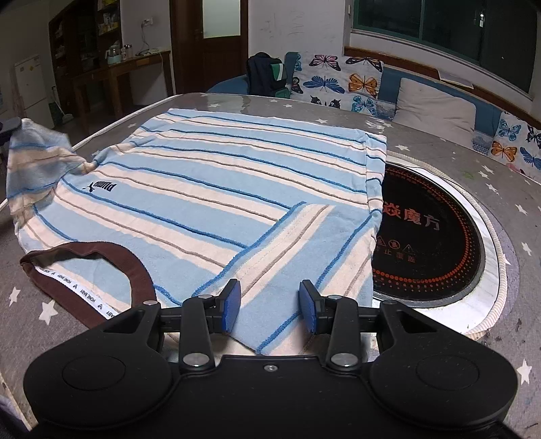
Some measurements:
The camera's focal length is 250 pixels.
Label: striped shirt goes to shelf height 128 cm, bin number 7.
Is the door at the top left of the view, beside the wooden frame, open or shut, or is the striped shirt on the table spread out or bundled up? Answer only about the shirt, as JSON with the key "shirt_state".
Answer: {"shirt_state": "spread out"}
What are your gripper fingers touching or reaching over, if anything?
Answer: the striped shirt
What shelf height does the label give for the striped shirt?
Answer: 128 cm
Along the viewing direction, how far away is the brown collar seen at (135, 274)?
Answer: 18.2 cm
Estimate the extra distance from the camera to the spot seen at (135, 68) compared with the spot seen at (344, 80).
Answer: 26.1 cm
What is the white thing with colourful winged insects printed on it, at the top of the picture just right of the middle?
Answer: a butterfly-print cushion
